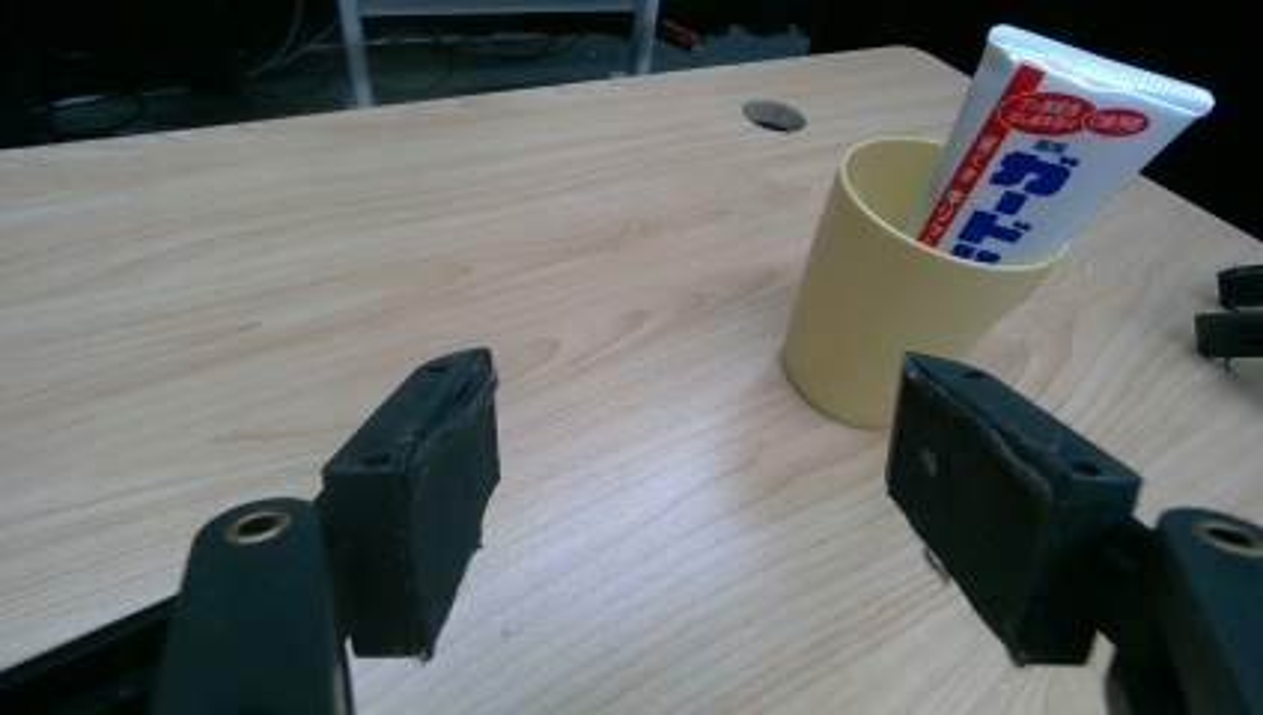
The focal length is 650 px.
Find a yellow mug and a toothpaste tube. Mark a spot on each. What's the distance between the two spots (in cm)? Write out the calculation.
Yellow mug: at (877, 299), depth ≈ 23.8 cm
Toothpaste tube: at (1067, 147), depth ≈ 19.7 cm
Gap in the image plane ≈ 6.1 cm
Depth gap = 23.8 - 19.7 = 4.1 cm
Distance = √(gap in the image plane² + depth gap²) = √(6.1² + 4.1²) = 7.3 cm
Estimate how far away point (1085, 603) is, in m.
0.070
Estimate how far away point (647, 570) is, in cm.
23.3
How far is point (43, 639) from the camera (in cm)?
19.2
